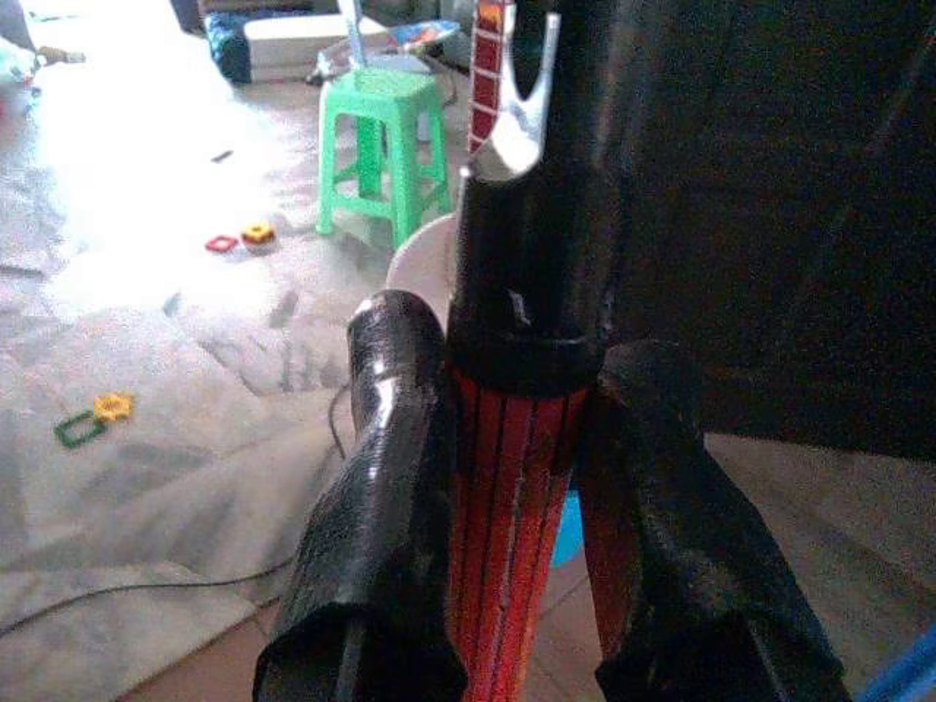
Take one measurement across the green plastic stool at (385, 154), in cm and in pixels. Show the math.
Physical size ≈ 39.1 cm
Edge pixels: (384, 216), (388, 70)
Size in pixels = sqrt((388 - 384)^2 + (216 - 70)^2) = 146 px
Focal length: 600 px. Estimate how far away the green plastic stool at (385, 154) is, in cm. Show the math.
Depth = focal length * physical size / size in pixels = 600 * 39.1 / 146 = 160.7 cm
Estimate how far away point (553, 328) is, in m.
0.074
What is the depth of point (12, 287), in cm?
143.7
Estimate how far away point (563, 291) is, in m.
0.073
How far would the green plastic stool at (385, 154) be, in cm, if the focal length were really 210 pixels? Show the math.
Depth = focal length * physical size / size in pixels = 210 * 39.1 / 146 = 56.2 cm
